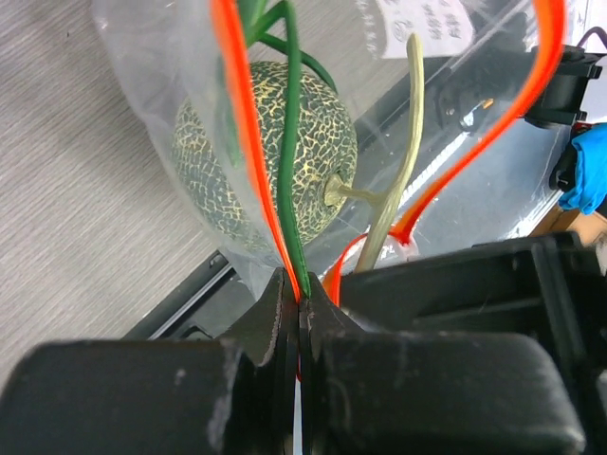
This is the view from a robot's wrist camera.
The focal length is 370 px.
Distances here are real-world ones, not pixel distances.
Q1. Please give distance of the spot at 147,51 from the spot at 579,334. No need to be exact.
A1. approx 31 cm

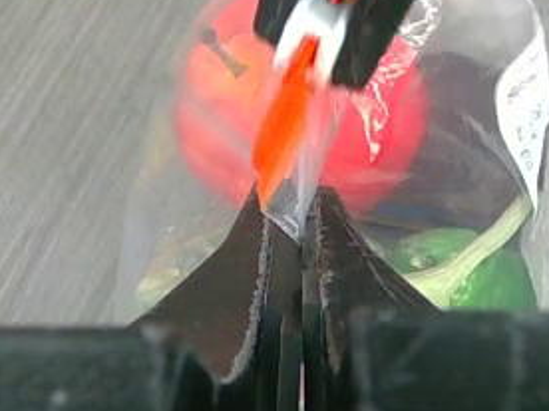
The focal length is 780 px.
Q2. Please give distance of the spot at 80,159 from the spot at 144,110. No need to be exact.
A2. approx 4 cm

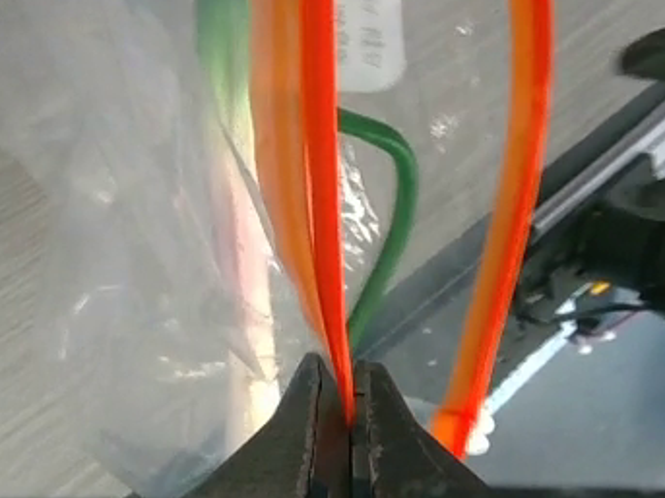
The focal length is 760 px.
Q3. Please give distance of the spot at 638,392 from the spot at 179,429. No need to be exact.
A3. approx 56 cm

